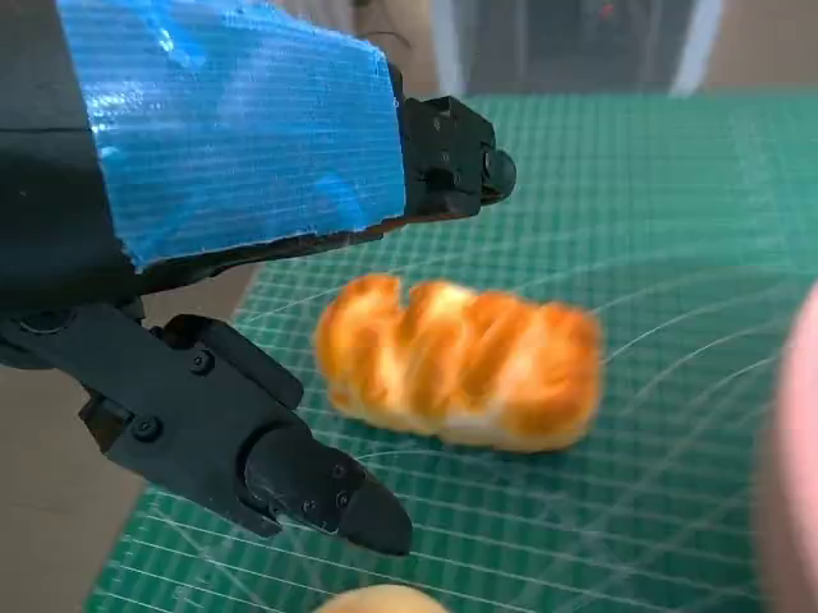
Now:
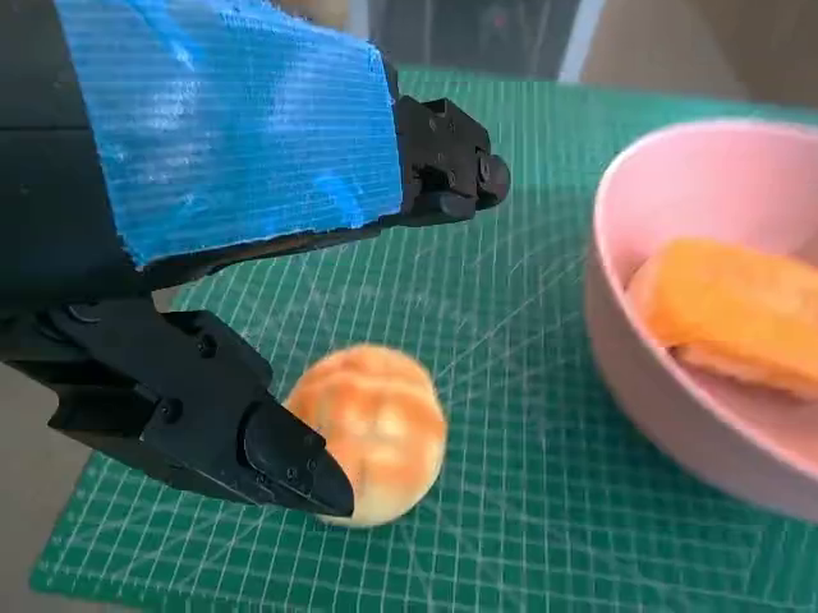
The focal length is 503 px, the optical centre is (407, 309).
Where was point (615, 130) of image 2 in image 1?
[785, 155]
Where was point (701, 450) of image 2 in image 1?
out of view
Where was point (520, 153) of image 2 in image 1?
[636, 207]
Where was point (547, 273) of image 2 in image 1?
[690, 414]
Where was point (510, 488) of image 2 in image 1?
out of view
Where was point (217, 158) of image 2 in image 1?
on the gripper
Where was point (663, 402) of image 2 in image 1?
out of view
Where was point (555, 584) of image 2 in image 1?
out of view
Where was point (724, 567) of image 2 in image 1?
out of view
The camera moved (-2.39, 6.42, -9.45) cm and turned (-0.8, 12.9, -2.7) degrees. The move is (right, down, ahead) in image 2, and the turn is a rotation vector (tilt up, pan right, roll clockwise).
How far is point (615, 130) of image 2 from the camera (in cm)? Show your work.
Same point in image 1: (785, 155)
Lens distortion: small
Without the rotation = (785, 155) rotated by (0.8, -12.9, 2.7) degrees = (638, 181)
Shift in y = 181 − 130 = 51 px
Pixels from centre = 181 − 309 = -128 px
Depth = (focal length × move down − pixels from centre × move ahead) / shift = (503 × 6.42 − (-128) × (-9.45)) / 51 = (3229.26 − 1209.6) / 51 = 2019.66 / 51 = 39.6 cm
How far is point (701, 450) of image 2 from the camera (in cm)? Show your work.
Same point in image 1: out of view, so can't triangulate
Estimated depth ≈ 17.0 cm
